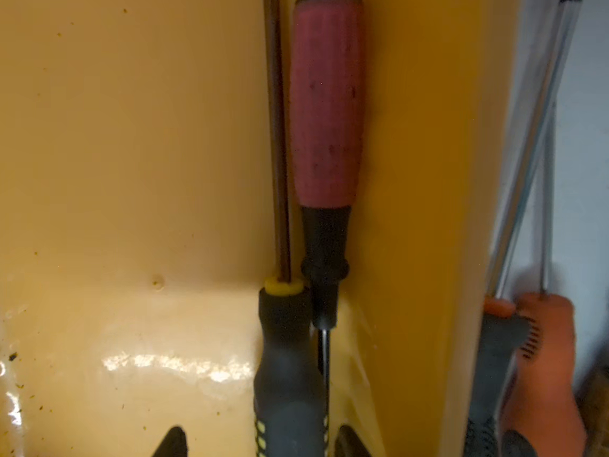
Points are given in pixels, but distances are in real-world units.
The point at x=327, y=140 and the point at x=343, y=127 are 0.6 centimeters apart.
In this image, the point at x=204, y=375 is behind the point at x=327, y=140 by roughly 3.2 centimeters.
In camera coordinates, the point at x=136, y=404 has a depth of 13.6 centimeters.
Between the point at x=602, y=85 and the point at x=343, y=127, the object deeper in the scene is the point at x=602, y=85.
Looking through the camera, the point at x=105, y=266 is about 12.3 centimeters away.
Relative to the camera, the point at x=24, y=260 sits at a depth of 12.0 centimeters.
